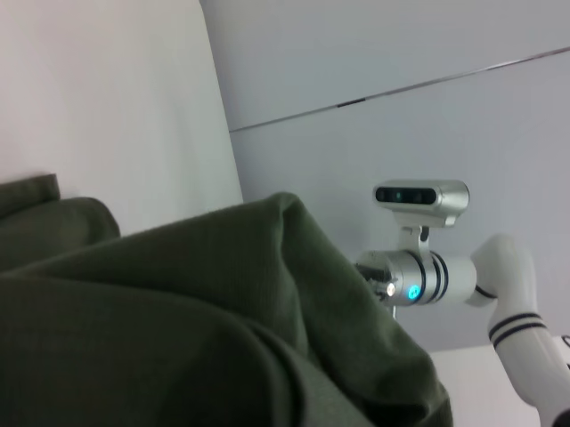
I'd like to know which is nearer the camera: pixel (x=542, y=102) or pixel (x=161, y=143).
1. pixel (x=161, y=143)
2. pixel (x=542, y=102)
1. pixel (x=161, y=143)
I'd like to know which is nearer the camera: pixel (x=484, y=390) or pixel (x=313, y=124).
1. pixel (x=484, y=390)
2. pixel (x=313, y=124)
2. pixel (x=313, y=124)
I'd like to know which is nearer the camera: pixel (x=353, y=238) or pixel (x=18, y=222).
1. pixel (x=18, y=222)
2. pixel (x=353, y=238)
1. pixel (x=18, y=222)
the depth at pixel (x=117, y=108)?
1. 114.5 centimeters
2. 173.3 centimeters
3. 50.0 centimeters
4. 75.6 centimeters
3. 50.0 centimeters
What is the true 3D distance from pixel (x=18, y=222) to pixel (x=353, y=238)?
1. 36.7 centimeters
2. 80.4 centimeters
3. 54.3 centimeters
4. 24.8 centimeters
3. 54.3 centimeters
